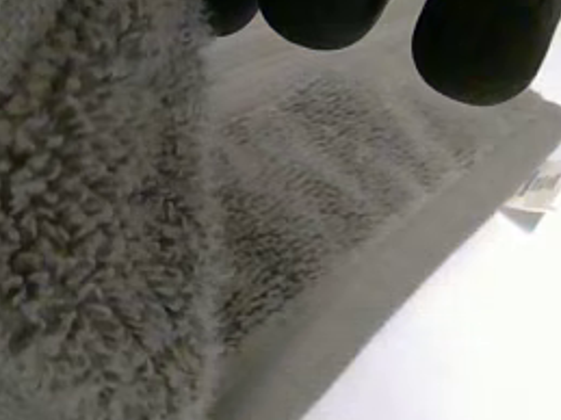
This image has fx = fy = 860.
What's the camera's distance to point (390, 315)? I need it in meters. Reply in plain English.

Point (390, 315) sits 0.252 meters from the camera.

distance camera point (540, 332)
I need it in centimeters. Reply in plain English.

Point (540, 332) is at a depth of 28.5 centimeters.

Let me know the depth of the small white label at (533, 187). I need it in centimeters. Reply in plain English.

The depth of the small white label at (533, 187) is 34.4 centimeters.

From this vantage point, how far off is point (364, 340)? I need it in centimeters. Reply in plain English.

In camera coordinates, point (364, 340) has a depth of 23.9 centimeters.

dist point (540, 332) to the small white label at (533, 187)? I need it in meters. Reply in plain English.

The actual distance between point (540, 332) and the small white label at (533, 187) is close to 0.078 meters.

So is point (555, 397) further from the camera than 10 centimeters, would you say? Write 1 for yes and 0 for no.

1

